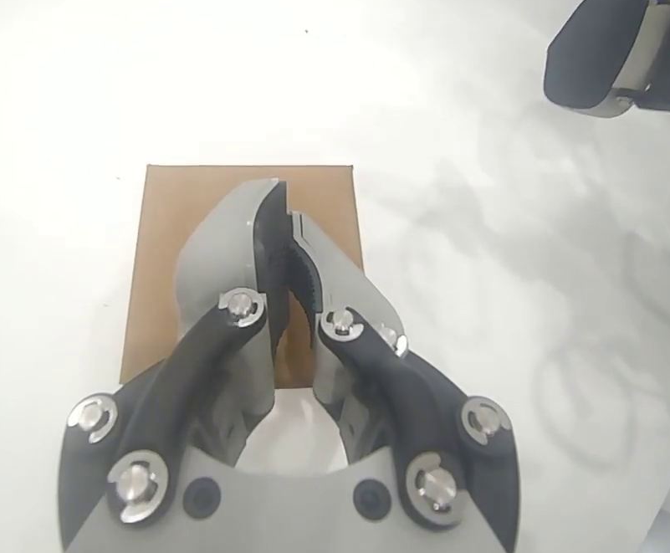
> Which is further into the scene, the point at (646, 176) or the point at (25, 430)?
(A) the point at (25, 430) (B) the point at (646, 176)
(B)
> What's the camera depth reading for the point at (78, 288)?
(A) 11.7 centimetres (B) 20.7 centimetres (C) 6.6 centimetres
(B)
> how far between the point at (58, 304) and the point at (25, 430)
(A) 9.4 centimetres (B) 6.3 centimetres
(B)
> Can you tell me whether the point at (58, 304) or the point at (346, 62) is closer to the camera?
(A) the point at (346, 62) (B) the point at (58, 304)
(B)
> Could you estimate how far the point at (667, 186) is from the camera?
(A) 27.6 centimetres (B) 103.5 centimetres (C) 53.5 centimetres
(A)
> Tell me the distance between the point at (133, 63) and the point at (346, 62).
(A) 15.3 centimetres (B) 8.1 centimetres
(A)
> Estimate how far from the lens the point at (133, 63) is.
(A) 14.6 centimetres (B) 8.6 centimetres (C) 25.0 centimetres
(C)
